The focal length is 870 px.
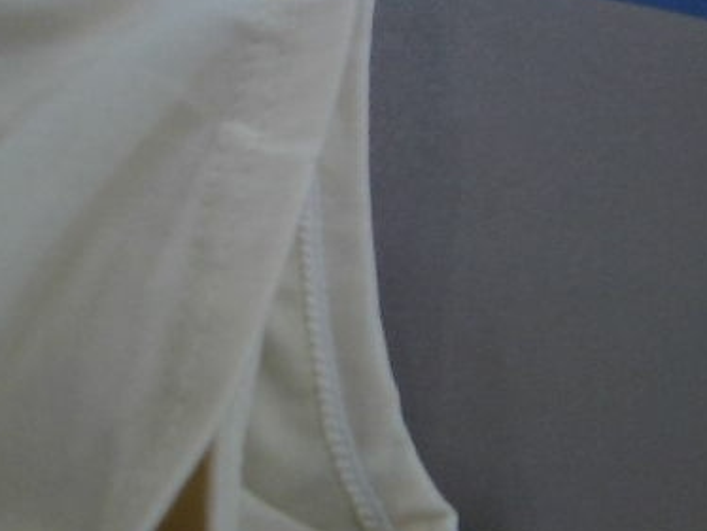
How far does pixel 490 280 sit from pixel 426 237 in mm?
17

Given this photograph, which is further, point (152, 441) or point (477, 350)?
point (477, 350)

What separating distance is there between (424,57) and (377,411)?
0.274 ft

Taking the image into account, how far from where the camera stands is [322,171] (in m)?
0.177

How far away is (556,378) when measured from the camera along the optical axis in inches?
7.54

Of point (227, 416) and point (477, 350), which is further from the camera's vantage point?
point (477, 350)

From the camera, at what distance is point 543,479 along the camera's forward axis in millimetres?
184

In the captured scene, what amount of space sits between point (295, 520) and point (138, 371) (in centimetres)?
4.1

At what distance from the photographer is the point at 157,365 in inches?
6.01

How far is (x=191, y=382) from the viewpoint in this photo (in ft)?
0.504

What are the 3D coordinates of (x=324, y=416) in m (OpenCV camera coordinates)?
(-0.006, 0.029, 0.168)

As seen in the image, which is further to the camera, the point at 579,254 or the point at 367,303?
the point at 579,254

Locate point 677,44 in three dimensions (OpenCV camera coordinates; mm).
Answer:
(84, -57, 226)

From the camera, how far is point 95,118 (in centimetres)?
15.2

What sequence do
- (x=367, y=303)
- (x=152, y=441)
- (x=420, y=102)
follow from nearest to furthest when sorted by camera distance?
(x=152, y=441) < (x=367, y=303) < (x=420, y=102)

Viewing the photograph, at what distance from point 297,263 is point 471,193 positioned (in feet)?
0.159

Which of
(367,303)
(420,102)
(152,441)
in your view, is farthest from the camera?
(420,102)

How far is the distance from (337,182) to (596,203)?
0.066 meters

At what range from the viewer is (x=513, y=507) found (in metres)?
0.181

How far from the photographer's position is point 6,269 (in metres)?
0.143

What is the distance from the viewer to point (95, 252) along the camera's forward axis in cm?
15.1

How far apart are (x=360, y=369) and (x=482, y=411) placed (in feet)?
0.098

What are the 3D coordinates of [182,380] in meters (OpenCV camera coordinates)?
(-0.030, 0.020, 0.153)
